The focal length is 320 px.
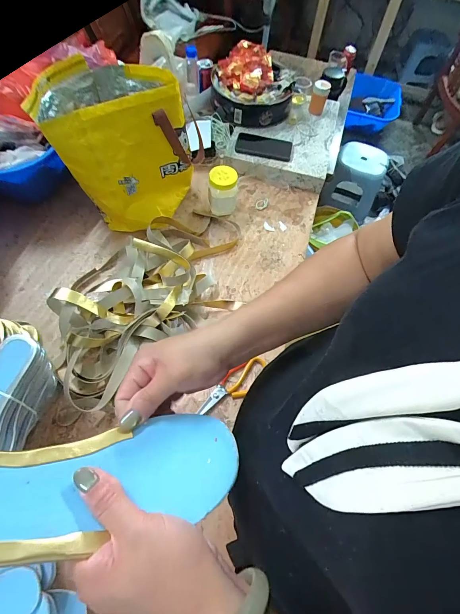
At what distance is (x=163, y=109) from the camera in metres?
0.661

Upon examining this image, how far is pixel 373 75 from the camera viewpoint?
2260mm

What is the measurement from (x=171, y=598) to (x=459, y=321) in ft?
0.716

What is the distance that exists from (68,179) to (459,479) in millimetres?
877

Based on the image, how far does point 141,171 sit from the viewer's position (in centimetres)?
71.4

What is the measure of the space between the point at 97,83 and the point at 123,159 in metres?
0.213

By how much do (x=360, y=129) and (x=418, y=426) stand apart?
2.527m

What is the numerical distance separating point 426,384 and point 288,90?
1074 millimetres

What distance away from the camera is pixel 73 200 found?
0.798 metres

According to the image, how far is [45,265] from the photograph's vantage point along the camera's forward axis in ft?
2.472

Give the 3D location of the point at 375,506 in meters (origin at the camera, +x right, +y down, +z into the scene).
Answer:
(0.062, 0.085, 0.134)

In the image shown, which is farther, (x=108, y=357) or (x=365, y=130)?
(x=365, y=130)

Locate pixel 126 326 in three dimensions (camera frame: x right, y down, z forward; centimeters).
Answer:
(-21.4, 4.1, 65.2)

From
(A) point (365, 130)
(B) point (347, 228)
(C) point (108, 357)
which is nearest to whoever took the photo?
(C) point (108, 357)

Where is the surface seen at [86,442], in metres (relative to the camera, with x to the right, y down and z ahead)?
(-0.110, 0.104, 0.242)

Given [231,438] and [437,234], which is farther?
[231,438]

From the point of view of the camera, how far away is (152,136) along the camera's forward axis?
66.9cm

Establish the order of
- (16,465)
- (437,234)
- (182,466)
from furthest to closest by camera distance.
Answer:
(182,466) > (16,465) > (437,234)

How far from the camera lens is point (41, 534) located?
0.641ft

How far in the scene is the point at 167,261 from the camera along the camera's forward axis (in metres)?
0.757

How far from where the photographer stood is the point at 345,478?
15.3cm

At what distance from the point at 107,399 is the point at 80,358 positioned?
0.125m

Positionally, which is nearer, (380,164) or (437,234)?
(437,234)
